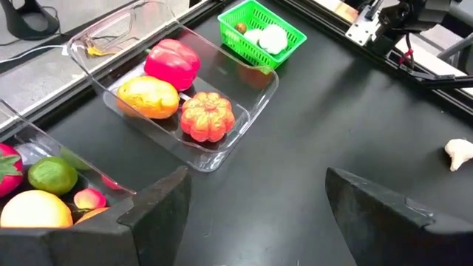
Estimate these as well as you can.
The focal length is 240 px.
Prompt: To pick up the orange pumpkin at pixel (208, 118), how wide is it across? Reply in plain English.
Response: Something like 3.1 inches.

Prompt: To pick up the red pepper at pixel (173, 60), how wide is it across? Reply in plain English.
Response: Something like 3.0 inches.

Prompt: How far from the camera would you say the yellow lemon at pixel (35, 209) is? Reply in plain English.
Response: It's 10.0 inches away.

